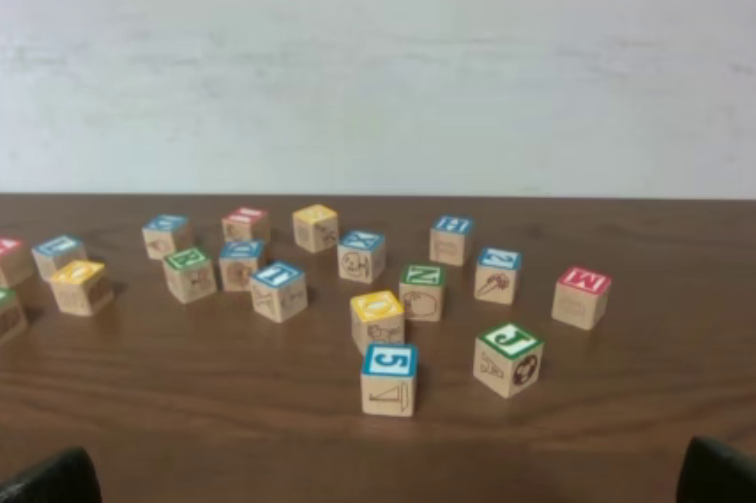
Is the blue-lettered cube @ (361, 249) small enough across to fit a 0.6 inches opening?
No.

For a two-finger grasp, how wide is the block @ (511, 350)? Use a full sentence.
Side to side, the width of the block @ (511, 350) is about 1.7 inches.

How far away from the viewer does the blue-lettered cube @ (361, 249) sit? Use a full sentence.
Judging by eye, the blue-lettered cube @ (361, 249) is 17.9 inches from the camera.

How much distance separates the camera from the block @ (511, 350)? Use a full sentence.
The block @ (511, 350) sits 13.4 inches from the camera.

